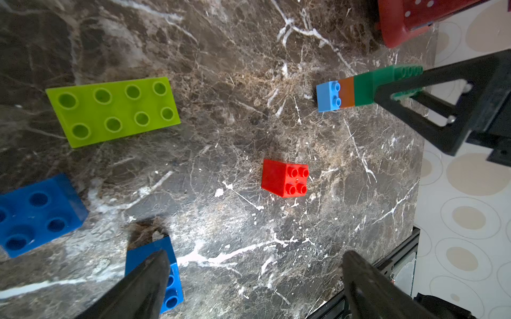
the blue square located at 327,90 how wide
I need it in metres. ~0.025 metres
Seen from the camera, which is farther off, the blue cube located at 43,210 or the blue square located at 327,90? the blue square
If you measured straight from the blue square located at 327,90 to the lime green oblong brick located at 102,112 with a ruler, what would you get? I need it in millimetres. ~216 millimetres
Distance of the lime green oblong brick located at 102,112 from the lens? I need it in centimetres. ~11.0 centimetres
